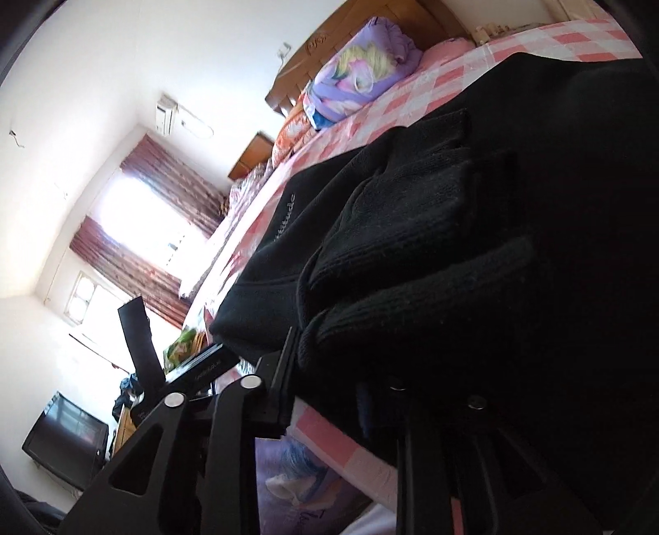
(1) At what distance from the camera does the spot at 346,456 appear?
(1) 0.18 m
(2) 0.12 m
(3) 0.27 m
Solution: 2
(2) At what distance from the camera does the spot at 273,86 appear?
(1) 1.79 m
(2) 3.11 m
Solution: 1
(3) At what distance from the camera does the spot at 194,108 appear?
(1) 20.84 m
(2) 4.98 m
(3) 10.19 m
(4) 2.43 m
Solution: 4
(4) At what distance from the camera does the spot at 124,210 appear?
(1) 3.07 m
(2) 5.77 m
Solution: 1
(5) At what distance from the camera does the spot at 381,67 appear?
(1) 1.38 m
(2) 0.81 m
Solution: 2
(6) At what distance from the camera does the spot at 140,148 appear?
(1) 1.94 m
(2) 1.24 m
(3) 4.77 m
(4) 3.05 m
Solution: 4
